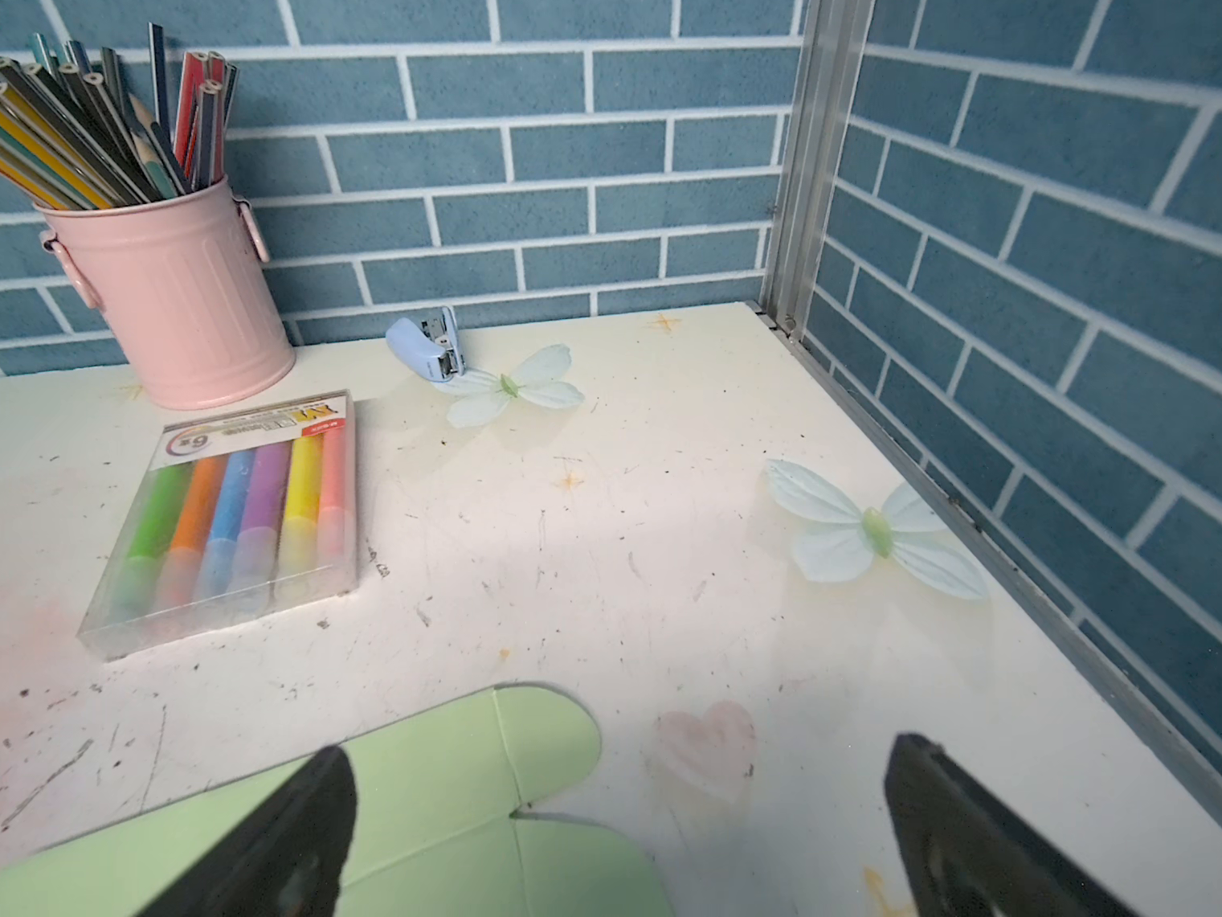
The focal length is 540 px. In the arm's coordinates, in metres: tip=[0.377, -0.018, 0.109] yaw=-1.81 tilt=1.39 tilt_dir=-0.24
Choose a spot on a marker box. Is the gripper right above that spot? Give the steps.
Marker box: at (239, 537)
Spot straight below the gripper: below the picture
Error right in the picture ≈ -0.171 m
Error up in the picture ≈ 0.136 m
Picture right, in the arm's axes = (cos(yaw), sin(yaw)) = (cos(-1.81), sin(-1.81)) = (-0.237, -0.972)
Picture up, in the arm's axes = (-sin(yaw), cos(yaw)) = (0.972, -0.237)
Move = error right × picture right + error up × picture up = -0.171 × (-0.237, -0.972) + 0.136 × (0.972, -0.237) = (0.173, 0.134) m
New position = tip + move = (0.377, -0.018) + (0.173, 0.134) = (0.550, 0.116) m
Distance to move = √(0.173² + 0.134²) = 0.219 m
Lined up (within 0.02 m)? 0.219 ≥ 0.02, so no
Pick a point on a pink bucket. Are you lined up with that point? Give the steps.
Pink bucket: at (163, 268)
Spot straight below the gripper: below the picture
Error right in the picture ≈ -0.253 m
Error up in the picture ≈ 0.265 m
Picture right, in the arm's axes = (cos(yaw), sin(yaw)) = (cos(-1.81), sin(-1.81)) = (-0.237, -0.972)
Picture up, in the arm's axes = (-sin(yaw), cos(yaw)) = (0.972, -0.237)
Move = error right × picture right + error up × picture up = -0.253 × (-0.237, -0.972) + 0.265 × (0.972, -0.237) = (0.318, 0.183) m
New position = tip + move = (0.377, -0.018) + (0.318, 0.183) = (0.695, 0.165) m
Distance to move = √(0.318² + 0.183²) = 0.367 m
Lined up (within 0.02 m)? 0.367 ≥ 0.02, so no
